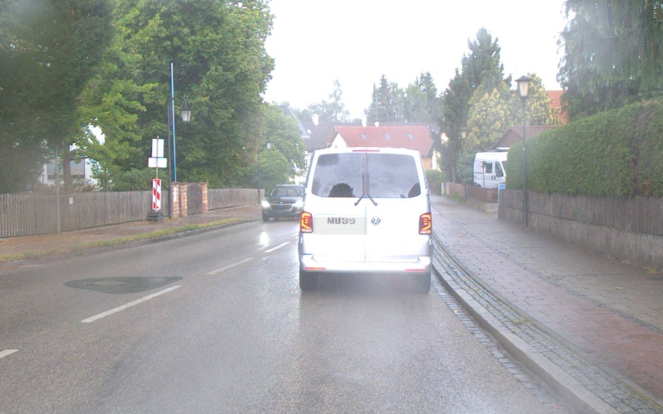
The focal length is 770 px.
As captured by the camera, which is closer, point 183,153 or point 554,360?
point 554,360

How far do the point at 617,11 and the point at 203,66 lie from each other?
2500 centimetres

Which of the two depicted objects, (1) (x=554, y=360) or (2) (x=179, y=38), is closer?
(1) (x=554, y=360)

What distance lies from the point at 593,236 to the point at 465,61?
4051 centimetres

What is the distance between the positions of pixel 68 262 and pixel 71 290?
419cm

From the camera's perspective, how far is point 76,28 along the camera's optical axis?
1756 cm

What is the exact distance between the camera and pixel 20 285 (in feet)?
35.8

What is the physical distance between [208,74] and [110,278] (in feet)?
79.7

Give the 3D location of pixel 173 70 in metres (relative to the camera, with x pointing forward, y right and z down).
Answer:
(33.26, -6.88, -5.65)

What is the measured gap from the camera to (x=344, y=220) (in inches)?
402

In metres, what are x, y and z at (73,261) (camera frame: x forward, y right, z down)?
(14.52, -4.89, 0.98)

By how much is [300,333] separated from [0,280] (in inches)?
238

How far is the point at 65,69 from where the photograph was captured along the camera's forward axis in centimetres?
1771

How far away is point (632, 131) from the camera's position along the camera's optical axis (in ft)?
42.0

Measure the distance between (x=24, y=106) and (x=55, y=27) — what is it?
3174 millimetres

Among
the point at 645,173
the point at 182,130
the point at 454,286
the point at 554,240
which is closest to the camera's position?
the point at 454,286

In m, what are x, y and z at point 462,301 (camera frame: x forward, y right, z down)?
(10.14, 1.70, 1.17)

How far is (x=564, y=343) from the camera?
279 inches

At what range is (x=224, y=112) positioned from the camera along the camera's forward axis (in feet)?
119

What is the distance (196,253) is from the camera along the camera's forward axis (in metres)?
16.4

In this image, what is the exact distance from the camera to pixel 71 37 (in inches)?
701

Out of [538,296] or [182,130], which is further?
[182,130]

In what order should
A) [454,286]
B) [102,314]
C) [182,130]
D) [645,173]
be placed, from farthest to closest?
[182,130] > [645,173] > [454,286] > [102,314]
